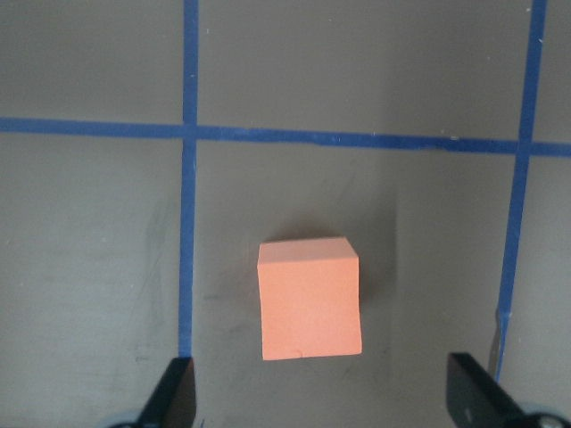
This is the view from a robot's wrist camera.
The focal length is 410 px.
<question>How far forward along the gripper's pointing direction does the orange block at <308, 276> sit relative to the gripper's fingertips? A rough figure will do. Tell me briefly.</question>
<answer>8 centimeters from the fingertips.</answer>
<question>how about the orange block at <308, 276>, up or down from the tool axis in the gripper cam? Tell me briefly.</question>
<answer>Shift up.</answer>
